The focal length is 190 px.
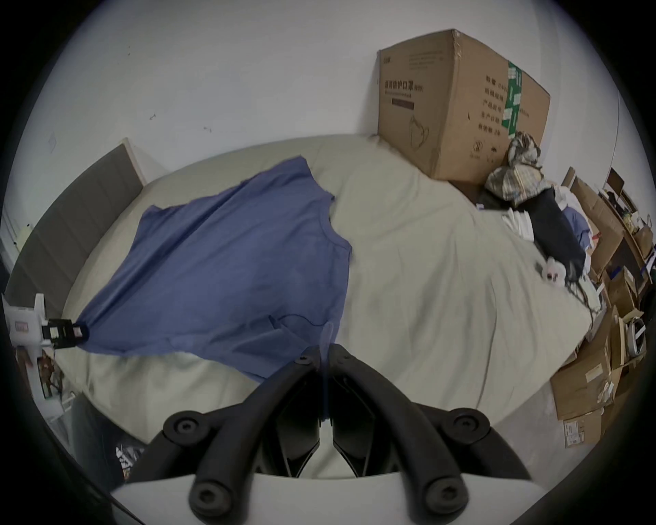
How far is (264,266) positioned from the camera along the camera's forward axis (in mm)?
306

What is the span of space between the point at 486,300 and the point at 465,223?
21.8cm

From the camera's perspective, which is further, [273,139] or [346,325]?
[273,139]

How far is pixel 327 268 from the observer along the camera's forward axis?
0.306 meters

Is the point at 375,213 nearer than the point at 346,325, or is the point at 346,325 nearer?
the point at 346,325

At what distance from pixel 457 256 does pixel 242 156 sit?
90.4cm

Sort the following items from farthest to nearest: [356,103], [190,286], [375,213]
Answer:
1. [356,103]
2. [375,213]
3. [190,286]

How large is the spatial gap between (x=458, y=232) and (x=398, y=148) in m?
0.457

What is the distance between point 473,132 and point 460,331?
0.599 m

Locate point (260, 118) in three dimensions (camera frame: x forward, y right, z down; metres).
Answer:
(0.772, -0.343, -0.737)

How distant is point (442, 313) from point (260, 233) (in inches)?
13.41

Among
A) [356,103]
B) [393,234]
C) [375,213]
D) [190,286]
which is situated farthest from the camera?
[356,103]

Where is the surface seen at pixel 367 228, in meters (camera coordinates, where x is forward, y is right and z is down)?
(0.372, 0.078, -0.068)

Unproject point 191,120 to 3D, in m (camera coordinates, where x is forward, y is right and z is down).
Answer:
(0.666, -0.713, -0.747)

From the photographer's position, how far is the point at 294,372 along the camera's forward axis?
76mm

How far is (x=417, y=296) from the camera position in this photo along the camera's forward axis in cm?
27.1

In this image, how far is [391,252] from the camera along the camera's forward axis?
0.329m

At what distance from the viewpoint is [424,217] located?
0.398 m

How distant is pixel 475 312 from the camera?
0.244 m

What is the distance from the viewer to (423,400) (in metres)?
0.176

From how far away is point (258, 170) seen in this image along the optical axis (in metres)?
0.593

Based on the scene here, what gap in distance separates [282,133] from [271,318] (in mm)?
987

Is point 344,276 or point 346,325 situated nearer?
point 346,325
